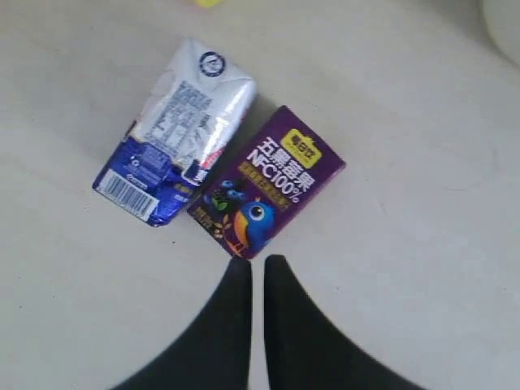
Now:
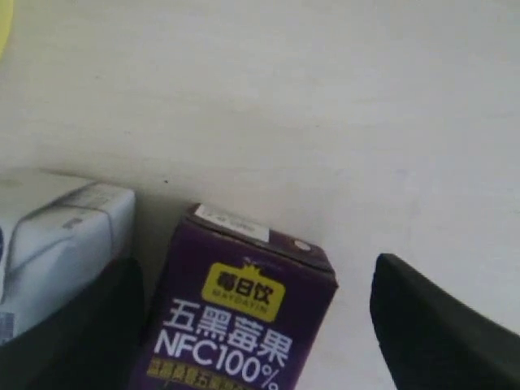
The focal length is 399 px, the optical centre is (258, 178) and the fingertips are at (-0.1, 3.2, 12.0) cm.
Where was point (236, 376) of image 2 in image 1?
[278, 188]
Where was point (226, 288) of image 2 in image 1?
[293, 143]
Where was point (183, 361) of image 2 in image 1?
[257, 170]
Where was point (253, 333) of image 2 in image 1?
[296, 171]
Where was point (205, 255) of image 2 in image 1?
[290, 124]
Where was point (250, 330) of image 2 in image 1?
[296, 169]
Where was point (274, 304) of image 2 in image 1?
[312, 160]
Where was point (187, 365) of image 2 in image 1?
[258, 173]
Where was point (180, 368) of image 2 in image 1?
[254, 173]
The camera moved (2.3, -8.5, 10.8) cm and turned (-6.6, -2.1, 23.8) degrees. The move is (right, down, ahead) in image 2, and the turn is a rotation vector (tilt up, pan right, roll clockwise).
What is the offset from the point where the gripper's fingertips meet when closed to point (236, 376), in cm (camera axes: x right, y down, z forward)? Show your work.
Same point in image 1: (278, 188)
Lens distortion: small
With the camera's turn undone = (278, 188) rotated by (6.6, 2.1, -23.8) degrees = (285, 131)
Parallax in y = 131 - 376 = -245 px
Pixels from centre = 131 - 178 = -47 px
Depth = (focal length * move down - pixels from centre * move ahead) / parallax = (399 * (-8.5) - (-47) * 10.8) / (-245) = (-3391.5 - (-507.6)) / (-245) = -2883.9 / (-245) = 11.8 cm
Right of the camera = (x - centre x) * depth / focal length = (236 - 258) * 11.8 / 399 = -0.7 cm
Down from the camera = (y - centre y) * depth / focal length = (376 - 178) * 11.8 / 399 = 5.9 cm
From the fingertips = (right, down, depth) - fingertips = (-0.7, 5.9, 11.8) - (-0.1, 3.2, 12.0) = (-0.6, 2.7, -0.2) cm
Is that point where the fingertips would close? no
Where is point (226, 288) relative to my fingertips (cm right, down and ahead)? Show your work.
Same point in image 1: (293, 143)
Lens distortion: small
With the camera's turn undone = (293, 143) rotated by (6.6, 2.1, -23.8) degrees = (281, 83)
Parallax in y = 83 - 288 = -205 px
Pixels from centre = 83 - 178 = -95 px
Depth = (focal length * move down - pixels from centre * move ahead) / parallax = (399 * (-8.5) - (-95) * 10.8) / (-205) = (-3391.5 - (-1026)) / (-205) = -2365.5 / (-205) = 11.5 cm
Right of the camera = (x - centre x) * depth / focal length = (226 - 258) * 11.5 / 399 = -0.9 cm
Down from the camera = (y - centre y) * depth / focal length = (288 - 178) * 11.5 / 399 = 3.2 cm
From the fingertips = (right, down, depth) - fingertips = (-0.9, 3.2, 11.5) - (-0.1, 3.2, 12.0) = (-0.8, 0.0, -0.5) cm
Is that point where the fingertips would close? yes
